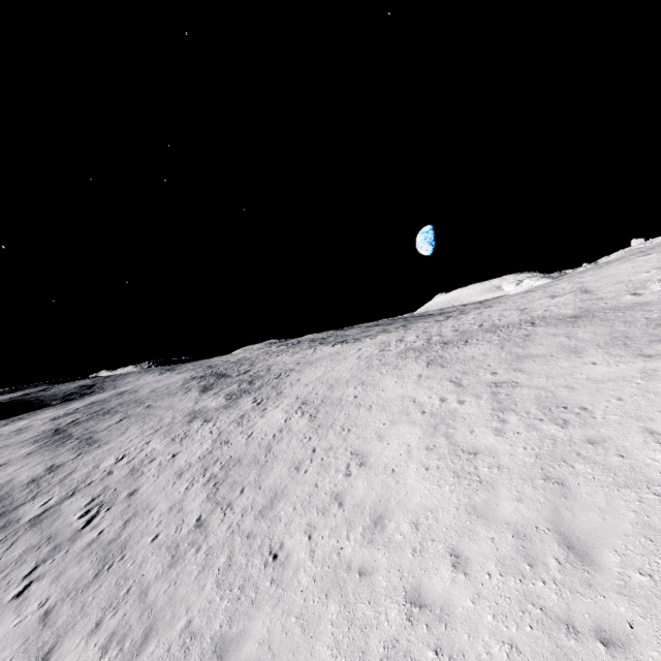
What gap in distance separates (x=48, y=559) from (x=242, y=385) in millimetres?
21051

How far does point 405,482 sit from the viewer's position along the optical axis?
9172mm

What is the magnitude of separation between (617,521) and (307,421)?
41.5 feet

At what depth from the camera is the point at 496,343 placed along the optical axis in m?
16.8

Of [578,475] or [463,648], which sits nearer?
[463,648]

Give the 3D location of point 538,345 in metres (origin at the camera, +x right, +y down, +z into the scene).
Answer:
(8.85, 0.64, 14.05)

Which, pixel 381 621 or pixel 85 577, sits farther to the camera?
pixel 85 577

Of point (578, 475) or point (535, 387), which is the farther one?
point (535, 387)

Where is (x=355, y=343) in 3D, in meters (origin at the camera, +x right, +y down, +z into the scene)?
(3.17, 1.62, 41.44)

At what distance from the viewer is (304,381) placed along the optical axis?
26.0m

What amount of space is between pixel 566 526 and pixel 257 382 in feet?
93.8

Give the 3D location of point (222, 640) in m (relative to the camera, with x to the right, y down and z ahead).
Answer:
(-2.24, 6.44, 6.86)

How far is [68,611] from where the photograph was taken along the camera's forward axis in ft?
30.6

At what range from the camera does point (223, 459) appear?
15.8m

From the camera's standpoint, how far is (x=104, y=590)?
9711 mm

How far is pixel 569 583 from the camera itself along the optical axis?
205 inches

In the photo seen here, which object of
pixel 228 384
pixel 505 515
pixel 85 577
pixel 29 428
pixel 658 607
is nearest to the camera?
pixel 658 607

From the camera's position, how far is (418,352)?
2173 cm

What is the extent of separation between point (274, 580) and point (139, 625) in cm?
355

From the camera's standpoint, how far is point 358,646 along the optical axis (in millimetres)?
5719

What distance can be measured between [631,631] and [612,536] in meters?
1.47

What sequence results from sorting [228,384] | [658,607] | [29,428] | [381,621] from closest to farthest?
[658,607] < [381,621] < [228,384] < [29,428]

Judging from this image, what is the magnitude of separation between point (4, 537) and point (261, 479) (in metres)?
12.7
